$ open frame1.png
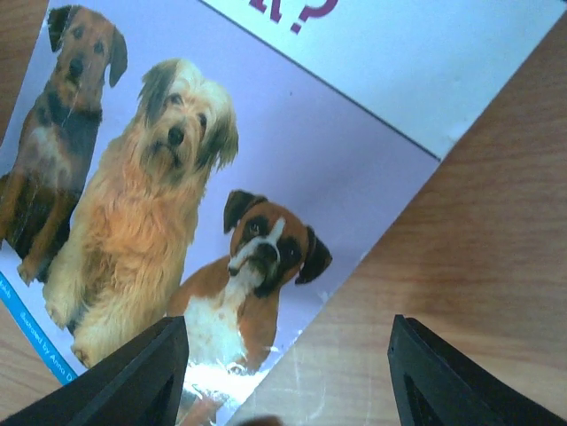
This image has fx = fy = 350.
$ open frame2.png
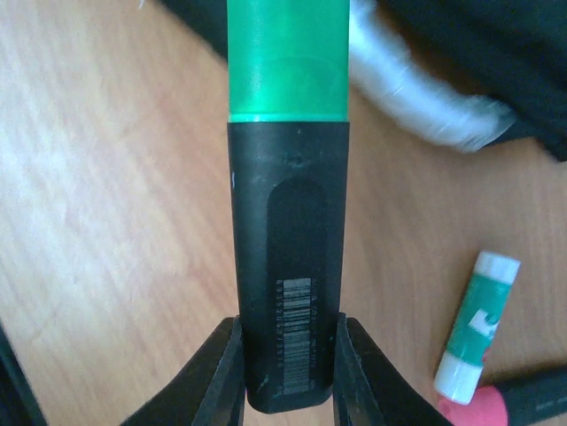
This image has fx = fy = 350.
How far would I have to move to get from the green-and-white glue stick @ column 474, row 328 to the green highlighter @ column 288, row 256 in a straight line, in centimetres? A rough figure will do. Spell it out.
Sixteen centimetres.
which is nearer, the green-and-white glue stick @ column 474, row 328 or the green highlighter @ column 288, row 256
The green highlighter.
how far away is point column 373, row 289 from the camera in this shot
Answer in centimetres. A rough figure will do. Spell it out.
Nineteen centimetres.
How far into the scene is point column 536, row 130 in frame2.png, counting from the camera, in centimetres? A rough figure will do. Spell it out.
Nineteen centimetres.
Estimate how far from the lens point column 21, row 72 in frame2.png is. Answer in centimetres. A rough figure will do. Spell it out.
Sixteen centimetres.
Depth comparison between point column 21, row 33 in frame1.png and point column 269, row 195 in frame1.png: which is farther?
Point column 21, row 33 in frame1.png.
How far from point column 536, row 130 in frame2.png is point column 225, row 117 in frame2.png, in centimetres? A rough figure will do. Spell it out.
Seventeen centimetres.
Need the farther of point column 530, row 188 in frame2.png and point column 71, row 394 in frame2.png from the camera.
Point column 530, row 188 in frame2.png.
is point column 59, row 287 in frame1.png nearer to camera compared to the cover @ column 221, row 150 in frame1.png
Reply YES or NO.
NO.
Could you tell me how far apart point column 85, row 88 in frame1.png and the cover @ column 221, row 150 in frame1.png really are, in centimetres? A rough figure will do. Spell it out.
Seven centimetres.
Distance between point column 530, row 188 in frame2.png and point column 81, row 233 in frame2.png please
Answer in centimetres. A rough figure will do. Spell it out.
Twenty-five centimetres.
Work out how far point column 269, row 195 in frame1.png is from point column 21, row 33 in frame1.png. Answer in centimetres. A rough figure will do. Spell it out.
Fourteen centimetres.
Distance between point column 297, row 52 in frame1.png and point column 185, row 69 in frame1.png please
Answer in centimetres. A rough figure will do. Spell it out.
Four centimetres.
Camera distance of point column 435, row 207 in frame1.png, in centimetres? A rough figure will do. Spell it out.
Ten centimetres.
